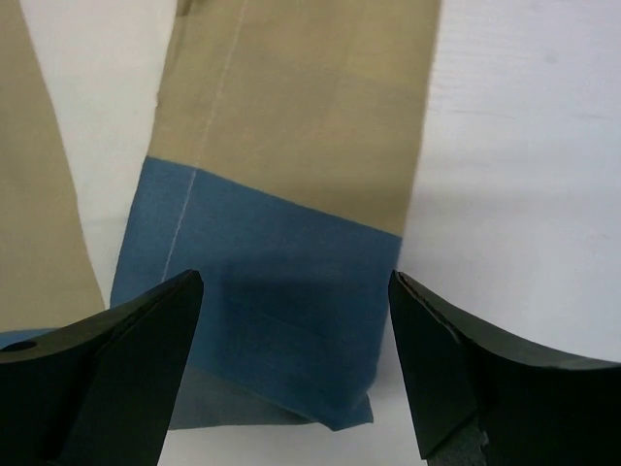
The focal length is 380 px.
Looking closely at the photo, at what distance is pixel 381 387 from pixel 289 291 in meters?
0.077

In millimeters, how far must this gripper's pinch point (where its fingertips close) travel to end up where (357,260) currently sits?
45

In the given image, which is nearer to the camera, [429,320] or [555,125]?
[429,320]

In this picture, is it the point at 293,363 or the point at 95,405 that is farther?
the point at 293,363

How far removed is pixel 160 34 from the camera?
6.47 inches

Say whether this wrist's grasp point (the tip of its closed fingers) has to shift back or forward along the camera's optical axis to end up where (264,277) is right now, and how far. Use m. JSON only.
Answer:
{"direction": "forward", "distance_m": 0.034}

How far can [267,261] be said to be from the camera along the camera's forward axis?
18.3 cm

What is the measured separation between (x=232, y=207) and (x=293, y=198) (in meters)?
0.029

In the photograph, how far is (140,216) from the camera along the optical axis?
0.600ft

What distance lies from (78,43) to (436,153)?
0.551ft

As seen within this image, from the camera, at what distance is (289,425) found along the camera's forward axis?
0.698 ft

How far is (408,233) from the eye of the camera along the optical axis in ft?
0.607

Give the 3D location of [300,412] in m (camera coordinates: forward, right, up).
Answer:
(0.199, -0.006, -0.091)

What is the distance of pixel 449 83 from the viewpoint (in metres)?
0.169

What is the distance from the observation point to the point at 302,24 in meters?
0.164

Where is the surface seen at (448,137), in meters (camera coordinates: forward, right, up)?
(0.174, 0.063, 0.047)

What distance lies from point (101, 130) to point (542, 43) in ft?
0.663

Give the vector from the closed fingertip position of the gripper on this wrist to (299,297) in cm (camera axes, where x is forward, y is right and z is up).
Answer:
(3.7, 0.1, -1.2)

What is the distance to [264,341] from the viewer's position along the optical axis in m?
0.188

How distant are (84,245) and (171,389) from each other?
10.9 cm

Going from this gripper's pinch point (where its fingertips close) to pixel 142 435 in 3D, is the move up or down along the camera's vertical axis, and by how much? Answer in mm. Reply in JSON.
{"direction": "down", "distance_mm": 34}

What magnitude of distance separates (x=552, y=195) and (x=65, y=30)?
0.769 ft

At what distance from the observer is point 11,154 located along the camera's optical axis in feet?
0.584

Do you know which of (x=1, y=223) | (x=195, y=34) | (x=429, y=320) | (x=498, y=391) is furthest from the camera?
(x=1, y=223)

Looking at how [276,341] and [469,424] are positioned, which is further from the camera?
[276,341]

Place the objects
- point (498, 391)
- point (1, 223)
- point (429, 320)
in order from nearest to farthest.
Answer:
point (498, 391), point (429, 320), point (1, 223)

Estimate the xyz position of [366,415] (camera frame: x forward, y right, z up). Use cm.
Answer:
(20.7, 3.0, -9.6)
